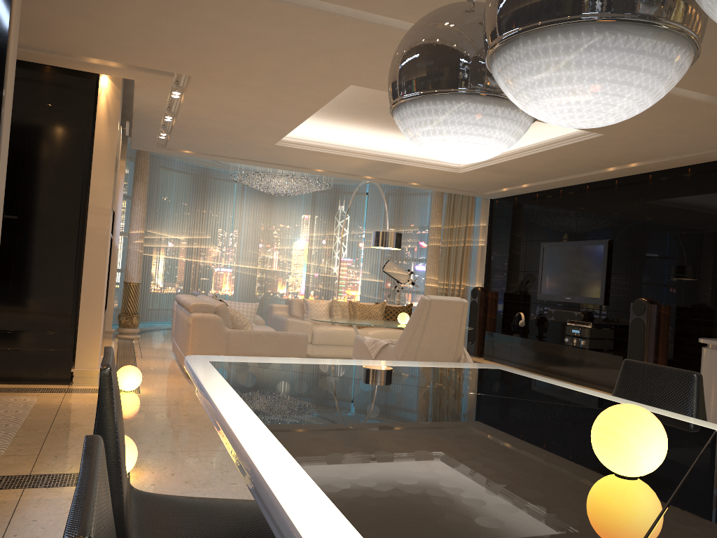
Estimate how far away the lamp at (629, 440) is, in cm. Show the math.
Edge pixels: (590, 440), (667, 440)
True size ≈ 13.7 cm
Size in the image = 667 - 590 = 77 px
Focal length ≈ 620 px
Depth = focal length × true size / size in the image = 620 × 13.7 / 77 = 110.3 cm
